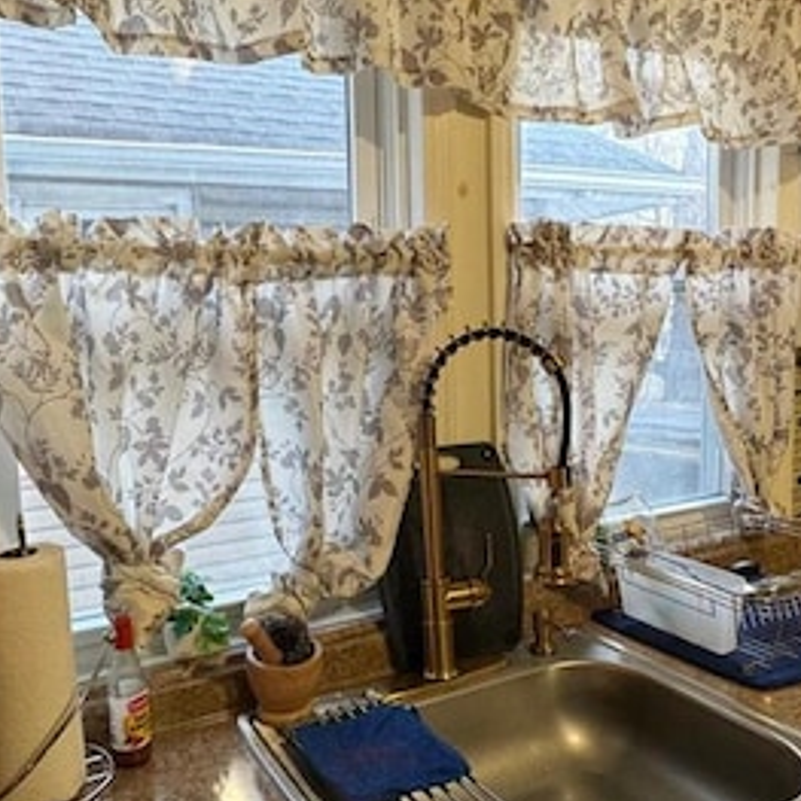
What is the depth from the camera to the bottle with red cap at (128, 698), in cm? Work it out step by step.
Edges: (124, 613), (132, 766)
Actual span parallel to the image plane ~ 19.1 cm
Span in pixels = sqrt((132 - 124)**2 + (766 - 613)**2) = 153 px
Focal length ~ 820 px
Distance from the camera = focal length * actual span / span in pixels = 820 * 19.1 / 153 = 102.4 cm
